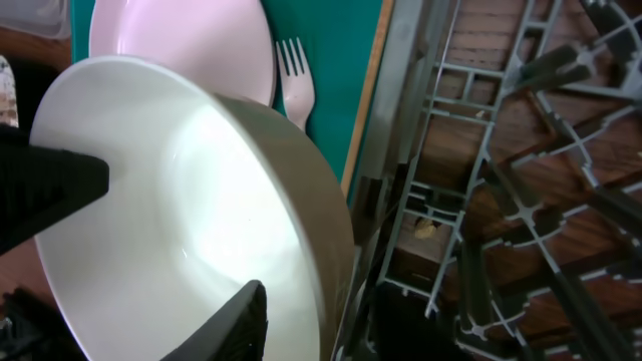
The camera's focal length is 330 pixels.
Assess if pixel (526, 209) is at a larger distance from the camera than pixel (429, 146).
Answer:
No
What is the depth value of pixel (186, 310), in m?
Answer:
Around 0.145 m
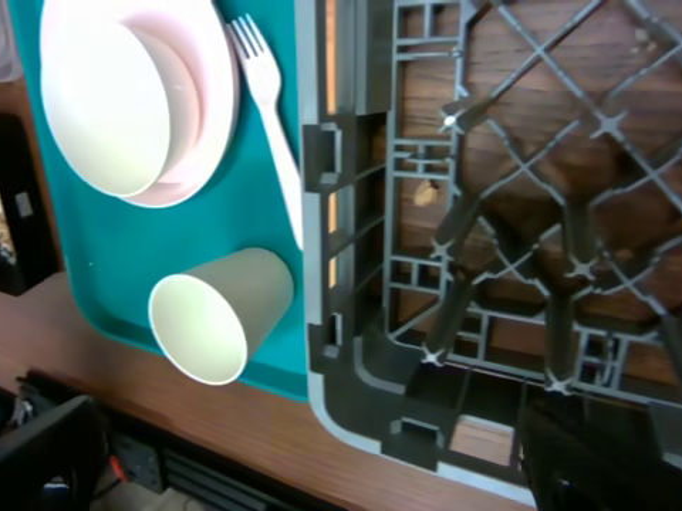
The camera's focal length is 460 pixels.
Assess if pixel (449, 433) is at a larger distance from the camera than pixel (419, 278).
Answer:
No
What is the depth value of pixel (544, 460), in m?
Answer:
Around 0.089 m
